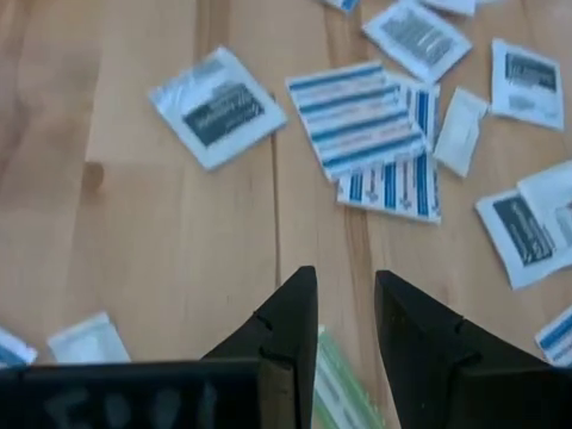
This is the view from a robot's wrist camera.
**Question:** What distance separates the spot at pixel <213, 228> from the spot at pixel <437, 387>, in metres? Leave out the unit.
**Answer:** 0.128

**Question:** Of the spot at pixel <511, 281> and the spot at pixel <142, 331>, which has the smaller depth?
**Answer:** spot at pixel <142, 331>

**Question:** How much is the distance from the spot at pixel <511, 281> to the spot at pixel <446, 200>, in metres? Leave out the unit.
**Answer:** 0.051

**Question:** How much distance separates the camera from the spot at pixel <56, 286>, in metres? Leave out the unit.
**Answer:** 0.159

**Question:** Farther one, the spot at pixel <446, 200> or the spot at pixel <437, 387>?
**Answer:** spot at pixel <446, 200>

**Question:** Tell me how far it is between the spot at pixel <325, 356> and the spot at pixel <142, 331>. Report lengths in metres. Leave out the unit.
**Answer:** 0.075

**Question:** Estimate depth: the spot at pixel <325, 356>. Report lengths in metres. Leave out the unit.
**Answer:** 0.160

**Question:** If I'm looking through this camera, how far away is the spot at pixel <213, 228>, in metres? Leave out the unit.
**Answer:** 0.175

